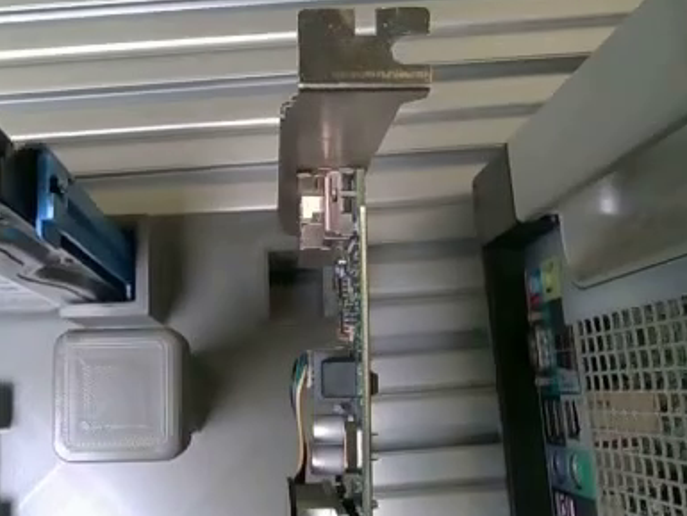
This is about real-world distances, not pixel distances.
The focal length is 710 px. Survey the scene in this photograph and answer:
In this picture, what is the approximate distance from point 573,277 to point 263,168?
0.452 feet

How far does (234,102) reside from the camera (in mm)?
316

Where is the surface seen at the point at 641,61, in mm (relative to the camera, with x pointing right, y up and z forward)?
(69, 46, 176)

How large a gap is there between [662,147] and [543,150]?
0.198 feet

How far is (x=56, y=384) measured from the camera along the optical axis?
147 mm

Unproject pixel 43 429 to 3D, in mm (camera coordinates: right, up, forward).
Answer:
(-123, -71, 274)

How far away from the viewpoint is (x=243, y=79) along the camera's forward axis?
1.046ft

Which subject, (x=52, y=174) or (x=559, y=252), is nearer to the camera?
(x=52, y=174)

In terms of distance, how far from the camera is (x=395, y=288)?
0.307 metres

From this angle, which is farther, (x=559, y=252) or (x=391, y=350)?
(x=391, y=350)

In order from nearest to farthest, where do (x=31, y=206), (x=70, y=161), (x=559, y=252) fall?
(x=31, y=206) < (x=559, y=252) < (x=70, y=161)

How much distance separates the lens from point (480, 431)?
29.8 centimetres

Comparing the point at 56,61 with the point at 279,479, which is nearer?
the point at 279,479

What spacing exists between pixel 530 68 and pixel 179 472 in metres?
0.235

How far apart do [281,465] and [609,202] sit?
6.23 inches

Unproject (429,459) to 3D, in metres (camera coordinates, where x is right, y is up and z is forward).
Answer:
(0.035, -0.085, 0.294)

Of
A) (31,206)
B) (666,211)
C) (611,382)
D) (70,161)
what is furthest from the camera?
(70,161)

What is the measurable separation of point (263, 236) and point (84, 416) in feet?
0.538

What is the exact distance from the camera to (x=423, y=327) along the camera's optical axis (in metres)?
0.304

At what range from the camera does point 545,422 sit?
0.281 metres

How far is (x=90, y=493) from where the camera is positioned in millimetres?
272

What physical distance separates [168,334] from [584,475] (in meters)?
0.170

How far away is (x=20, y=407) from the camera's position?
0.901ft
